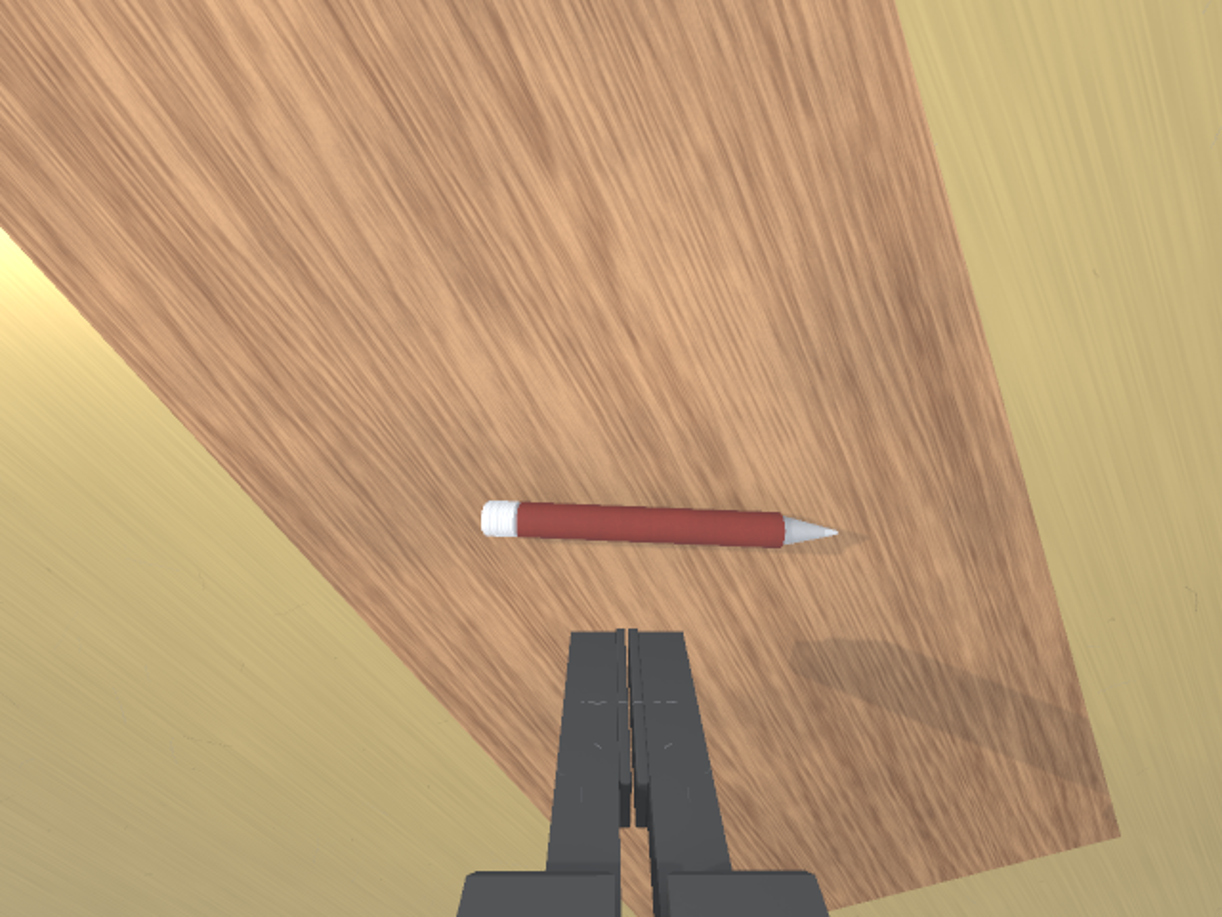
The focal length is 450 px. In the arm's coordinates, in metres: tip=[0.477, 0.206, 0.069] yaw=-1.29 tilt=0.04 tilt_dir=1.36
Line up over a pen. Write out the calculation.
Pen: pixel (646, 524)
Where the gripper would land: (626, 575)
Offset right in the picture ≈ 0.005 m
Offset up in the picture ≈ 0.026 m
Picture right, in the arm's axes = (cos(yaw), sin(yaw)) = (cos(-1.29), sin(-1.29)) = (0.277, -0.961)
Picture up, in the arm's axes = (-sin(yaw), cos(yaw)) = (0.961, 0.277)
Move = offset right * picture right + offset up * picture up = 0.005 * (0.277, -0.961) + 0.026 * (0.961, 0.277) = (0.026, 0.002) m
New position = tip + move = (0.477, 0.206) + (0.026, 0.002) = (0.503, 0.208) m
Distance to move = sqrt(0.026^2 + 0.002^2) = 0.026 m
Already lined up (within 0.02 m)? 0.026 >= 0.02, so no
